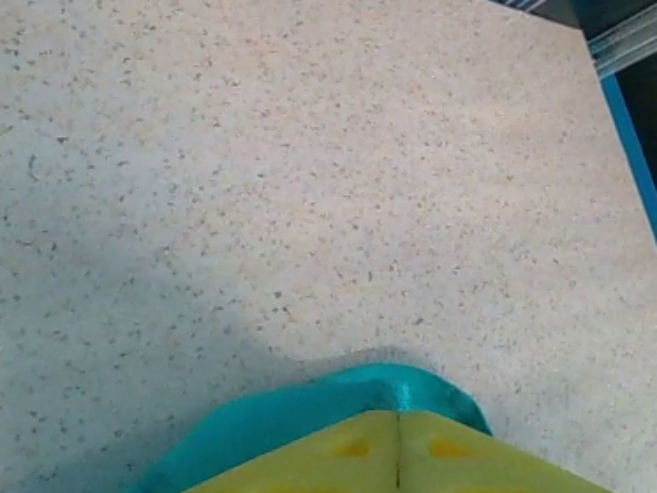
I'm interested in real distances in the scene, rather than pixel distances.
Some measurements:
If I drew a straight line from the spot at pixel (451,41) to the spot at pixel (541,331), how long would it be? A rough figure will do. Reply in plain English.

From the spot at pixel (451,41) to the spot at pixel (541,331) it is 252 mm.

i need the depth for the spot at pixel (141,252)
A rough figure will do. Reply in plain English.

From where the picture was taken, the spot at pixel (141,252) is about 339 mm away.

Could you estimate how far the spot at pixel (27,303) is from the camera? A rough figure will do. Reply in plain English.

The scene depth at the spot at pixel (27,303) is 300 mm.

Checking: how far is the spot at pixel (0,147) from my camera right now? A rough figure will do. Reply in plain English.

From the look of it, the spot at pixel (0,147) is 312 mm from the camera.

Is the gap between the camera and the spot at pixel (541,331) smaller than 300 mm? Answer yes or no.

no

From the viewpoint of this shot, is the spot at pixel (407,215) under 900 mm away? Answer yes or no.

yes

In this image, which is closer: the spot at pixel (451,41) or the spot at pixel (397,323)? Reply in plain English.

Of the two, the spot at pixel (451,41) and the spot at pixel (397,323), the one nearest the camera is the spot at pixel (397,323).

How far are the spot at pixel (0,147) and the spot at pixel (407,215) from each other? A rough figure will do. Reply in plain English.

The vector from the spot at pixel (0,147) to the spot at pixel (407,215) has a length of 254 mm.

